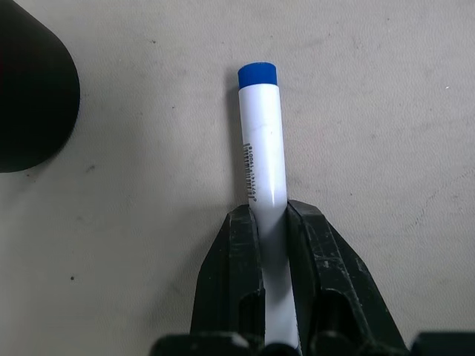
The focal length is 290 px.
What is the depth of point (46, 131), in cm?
10.3
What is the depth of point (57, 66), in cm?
10.4
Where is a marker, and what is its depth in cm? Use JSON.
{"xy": [261, 142], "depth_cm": 9.6}
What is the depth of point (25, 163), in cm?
10.7
